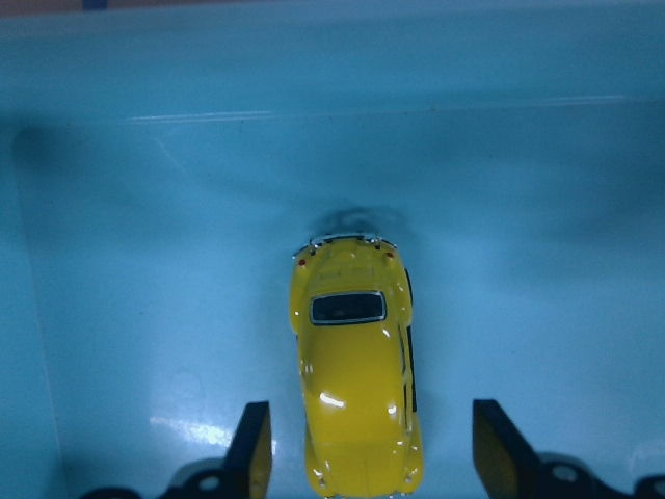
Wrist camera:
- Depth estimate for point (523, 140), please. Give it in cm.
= 18.6
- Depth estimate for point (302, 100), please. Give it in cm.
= 17.9
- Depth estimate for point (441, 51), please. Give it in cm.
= 13.9
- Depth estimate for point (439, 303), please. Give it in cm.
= 20.0
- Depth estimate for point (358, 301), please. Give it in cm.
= 16.5
